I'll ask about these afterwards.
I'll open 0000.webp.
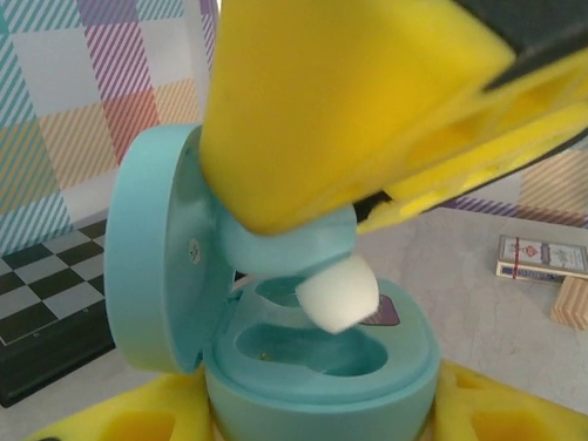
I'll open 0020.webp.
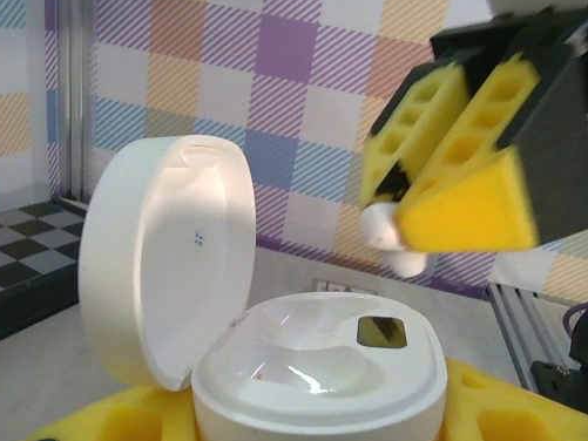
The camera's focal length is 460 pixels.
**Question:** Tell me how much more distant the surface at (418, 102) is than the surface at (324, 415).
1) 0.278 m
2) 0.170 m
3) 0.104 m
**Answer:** 3

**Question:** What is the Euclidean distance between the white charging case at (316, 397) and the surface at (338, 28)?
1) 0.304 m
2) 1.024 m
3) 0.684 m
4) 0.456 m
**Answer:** 3

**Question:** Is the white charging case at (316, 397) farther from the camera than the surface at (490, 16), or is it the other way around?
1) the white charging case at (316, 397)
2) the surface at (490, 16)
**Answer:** 2

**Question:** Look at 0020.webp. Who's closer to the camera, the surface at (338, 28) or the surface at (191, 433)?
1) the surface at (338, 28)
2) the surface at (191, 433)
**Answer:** 2

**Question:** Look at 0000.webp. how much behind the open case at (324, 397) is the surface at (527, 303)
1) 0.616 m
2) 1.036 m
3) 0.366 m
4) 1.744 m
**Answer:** 3

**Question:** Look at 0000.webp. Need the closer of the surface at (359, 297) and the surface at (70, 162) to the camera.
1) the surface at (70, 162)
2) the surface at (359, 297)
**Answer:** 2

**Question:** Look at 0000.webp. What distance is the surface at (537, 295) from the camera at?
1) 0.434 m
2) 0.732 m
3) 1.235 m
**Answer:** 1

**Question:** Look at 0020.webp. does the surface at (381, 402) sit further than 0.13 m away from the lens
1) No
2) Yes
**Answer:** 1

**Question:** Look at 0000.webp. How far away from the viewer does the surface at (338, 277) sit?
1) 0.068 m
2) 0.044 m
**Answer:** 1

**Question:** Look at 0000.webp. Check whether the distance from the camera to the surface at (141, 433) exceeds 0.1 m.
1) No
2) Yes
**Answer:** 1

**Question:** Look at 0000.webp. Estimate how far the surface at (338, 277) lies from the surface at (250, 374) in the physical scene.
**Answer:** 0.019 m.

